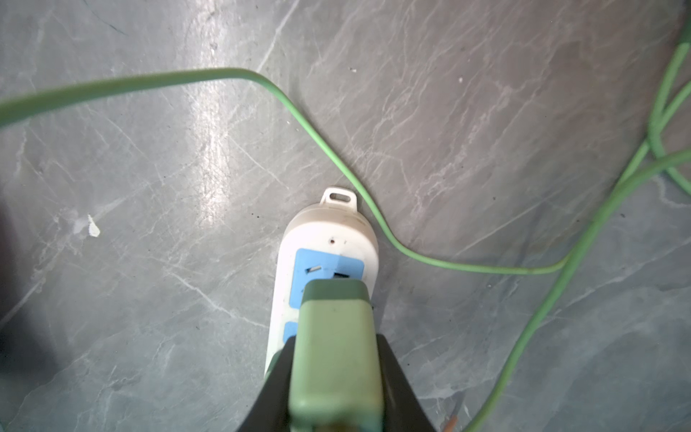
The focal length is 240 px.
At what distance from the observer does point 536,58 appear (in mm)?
115

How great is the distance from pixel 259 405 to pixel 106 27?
6.68 inches

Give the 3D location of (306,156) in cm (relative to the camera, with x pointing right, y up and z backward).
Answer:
(-1.7, 2.8, -13.3)

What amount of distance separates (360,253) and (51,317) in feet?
0.76

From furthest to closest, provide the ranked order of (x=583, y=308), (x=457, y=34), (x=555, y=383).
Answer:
(x=555, y=383) > (x=583, y=308) > (x=457, y=34)

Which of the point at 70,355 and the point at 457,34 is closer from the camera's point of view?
the point at 457,34

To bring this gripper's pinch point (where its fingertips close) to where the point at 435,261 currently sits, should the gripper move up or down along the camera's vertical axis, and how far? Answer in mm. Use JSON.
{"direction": "up", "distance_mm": 23}

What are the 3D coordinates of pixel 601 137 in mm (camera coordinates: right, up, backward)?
(136, 35, -125)

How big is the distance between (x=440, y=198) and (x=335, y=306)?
0.286 ft

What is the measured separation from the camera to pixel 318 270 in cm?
12.1

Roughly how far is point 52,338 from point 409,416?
0.870 ft

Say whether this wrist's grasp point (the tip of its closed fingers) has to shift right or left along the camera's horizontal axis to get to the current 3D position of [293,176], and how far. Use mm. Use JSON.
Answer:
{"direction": "left", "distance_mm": 26}

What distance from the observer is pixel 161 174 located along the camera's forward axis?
14.0cm

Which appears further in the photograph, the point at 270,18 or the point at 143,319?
the point at 143,319

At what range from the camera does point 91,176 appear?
142 millimetres

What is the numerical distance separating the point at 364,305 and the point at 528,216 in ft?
0.38

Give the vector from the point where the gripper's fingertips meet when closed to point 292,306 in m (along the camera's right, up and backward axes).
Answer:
(-0.025, 0.003, -0.033)

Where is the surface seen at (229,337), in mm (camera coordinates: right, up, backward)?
(-78, -85, -174)

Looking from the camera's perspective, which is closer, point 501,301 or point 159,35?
point 159,35

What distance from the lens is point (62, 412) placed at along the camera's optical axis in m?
0.21

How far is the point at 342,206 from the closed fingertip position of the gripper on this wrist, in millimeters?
66

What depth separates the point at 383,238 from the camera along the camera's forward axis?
14.6cm

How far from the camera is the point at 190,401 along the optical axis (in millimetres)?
196

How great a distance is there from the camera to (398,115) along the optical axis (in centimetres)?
12.5

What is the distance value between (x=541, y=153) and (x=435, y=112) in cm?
6.1

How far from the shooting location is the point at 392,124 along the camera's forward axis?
126 millimetres

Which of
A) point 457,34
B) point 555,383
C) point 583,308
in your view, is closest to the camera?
point 457,34
